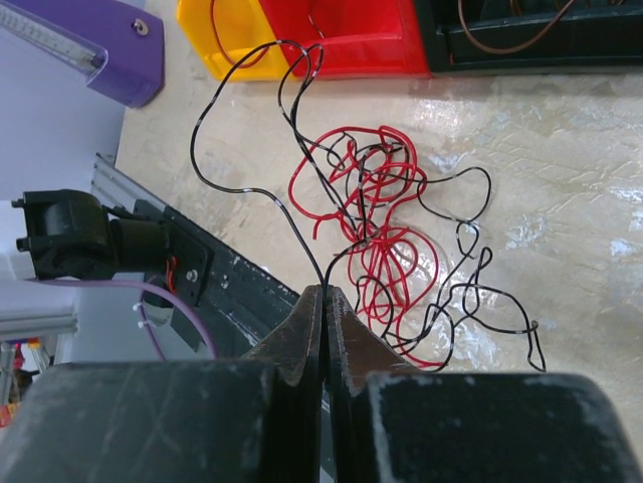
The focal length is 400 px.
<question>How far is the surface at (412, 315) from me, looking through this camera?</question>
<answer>~27.4 centimeters</answer>
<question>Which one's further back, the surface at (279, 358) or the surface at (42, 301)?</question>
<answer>the surface at (42, 301)</answer>
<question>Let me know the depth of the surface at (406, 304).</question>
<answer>~27.7 centimeters</answer>
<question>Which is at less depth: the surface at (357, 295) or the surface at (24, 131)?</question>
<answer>the surface at (357, 295)</answer>
